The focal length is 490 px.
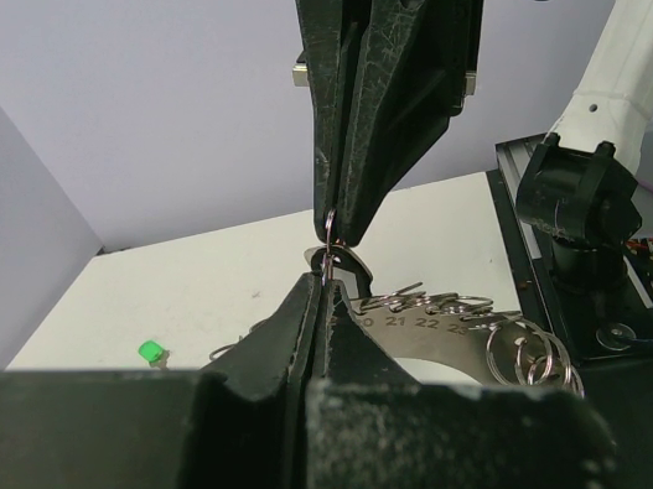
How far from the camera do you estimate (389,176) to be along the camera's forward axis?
0.173 metres

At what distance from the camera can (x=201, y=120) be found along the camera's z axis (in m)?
0.758

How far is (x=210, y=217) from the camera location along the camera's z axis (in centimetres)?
87.4

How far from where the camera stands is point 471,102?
0.686 metres

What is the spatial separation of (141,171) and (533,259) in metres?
0.636

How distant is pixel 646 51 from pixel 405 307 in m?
0.346

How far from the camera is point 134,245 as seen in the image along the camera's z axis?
0.943 meters

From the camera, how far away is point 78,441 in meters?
0.032

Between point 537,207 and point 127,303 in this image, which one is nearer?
point 537,207

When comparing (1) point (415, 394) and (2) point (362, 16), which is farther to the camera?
(2) point (362, 16)

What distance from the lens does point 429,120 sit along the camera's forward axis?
0.189 meters

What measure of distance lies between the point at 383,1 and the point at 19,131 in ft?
2.791

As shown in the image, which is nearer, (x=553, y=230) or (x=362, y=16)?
(x=362, y=16)

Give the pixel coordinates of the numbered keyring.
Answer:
[441, 328]

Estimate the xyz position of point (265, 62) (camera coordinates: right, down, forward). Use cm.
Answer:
(-8.6, -25.9, 68.7)

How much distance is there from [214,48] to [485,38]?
1.220 feet

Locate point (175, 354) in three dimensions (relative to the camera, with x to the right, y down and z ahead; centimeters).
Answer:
(-18.5, 13.5, 60.6)

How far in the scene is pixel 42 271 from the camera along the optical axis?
2.662ft
